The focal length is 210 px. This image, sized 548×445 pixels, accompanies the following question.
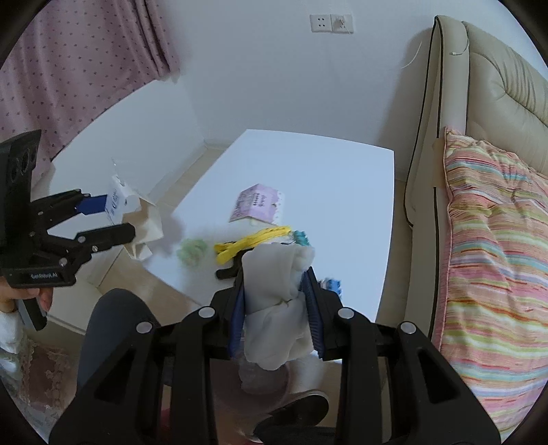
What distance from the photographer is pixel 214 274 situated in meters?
0.263

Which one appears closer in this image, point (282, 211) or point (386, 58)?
point (282, 211)

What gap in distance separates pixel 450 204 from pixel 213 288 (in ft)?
1.799

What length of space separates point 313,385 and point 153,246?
60.4 centimetres

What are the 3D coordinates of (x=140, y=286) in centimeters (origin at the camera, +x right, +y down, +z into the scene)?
(-63.7, 30.5, 82.3)

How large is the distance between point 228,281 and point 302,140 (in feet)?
1.058

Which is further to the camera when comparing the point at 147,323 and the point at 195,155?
the point at 195,155

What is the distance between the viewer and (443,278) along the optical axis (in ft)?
1.034

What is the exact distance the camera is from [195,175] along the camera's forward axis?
125.3 centimetres

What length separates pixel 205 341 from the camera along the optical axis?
6.4cm

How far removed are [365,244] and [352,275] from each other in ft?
0.155

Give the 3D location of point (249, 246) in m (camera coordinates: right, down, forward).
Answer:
(-0.032, 0.032, 0.268)

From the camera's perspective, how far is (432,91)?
0.504 m

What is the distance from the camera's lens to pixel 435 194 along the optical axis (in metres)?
0.461

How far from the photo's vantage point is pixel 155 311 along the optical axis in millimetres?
742

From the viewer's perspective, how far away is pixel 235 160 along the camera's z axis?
1.355ft

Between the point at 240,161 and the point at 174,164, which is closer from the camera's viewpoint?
the point at 240,161

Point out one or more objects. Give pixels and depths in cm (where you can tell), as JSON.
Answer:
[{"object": "package", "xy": [118, 200], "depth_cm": 14.6}, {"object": "green scrunchie", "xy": [192, 252], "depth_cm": 28.7}, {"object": "yellow hair clip", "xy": [252, 240]}, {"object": "table", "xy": [336, 178], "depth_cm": 33.9}, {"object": "knee", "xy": [113, 329], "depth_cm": 23.2}, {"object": "pink packet", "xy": [259, 205], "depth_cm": 29.9}]
